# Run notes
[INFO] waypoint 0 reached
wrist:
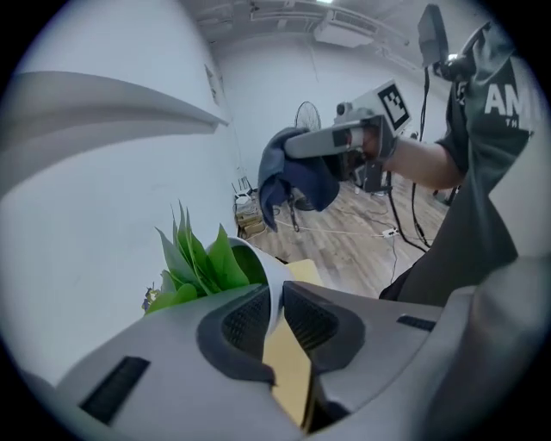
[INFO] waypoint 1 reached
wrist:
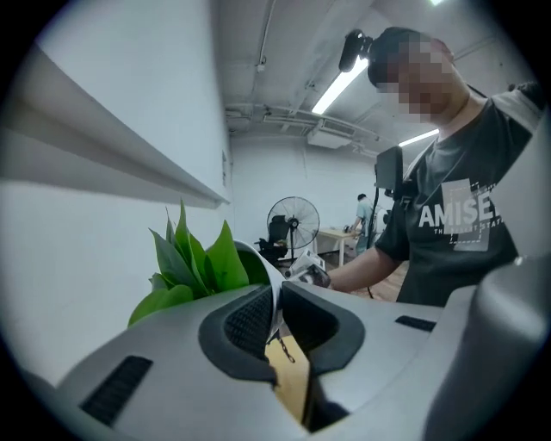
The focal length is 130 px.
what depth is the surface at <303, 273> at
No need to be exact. Approx. 28 centimeters
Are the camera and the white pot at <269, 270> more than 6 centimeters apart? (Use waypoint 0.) Yes
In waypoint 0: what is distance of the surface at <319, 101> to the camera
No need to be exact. Approx. 181 centimeters
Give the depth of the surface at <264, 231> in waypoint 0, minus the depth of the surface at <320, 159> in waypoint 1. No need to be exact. -122 centimeters
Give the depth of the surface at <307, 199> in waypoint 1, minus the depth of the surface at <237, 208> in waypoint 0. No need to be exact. 116 centimeters
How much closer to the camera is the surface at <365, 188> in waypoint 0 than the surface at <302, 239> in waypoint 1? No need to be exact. 167 centimeters
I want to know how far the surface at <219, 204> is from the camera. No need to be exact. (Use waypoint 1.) Approx. 202 centimeters
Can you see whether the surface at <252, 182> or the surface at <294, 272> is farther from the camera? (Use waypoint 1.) The surface at <252, 182>
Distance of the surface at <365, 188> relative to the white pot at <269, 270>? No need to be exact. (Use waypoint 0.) Approx. 18 centimeters
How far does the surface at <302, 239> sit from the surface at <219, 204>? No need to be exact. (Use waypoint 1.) Approx. 142 centimeters
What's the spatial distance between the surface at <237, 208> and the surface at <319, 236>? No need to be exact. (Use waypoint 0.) Approx. 110 centimeters
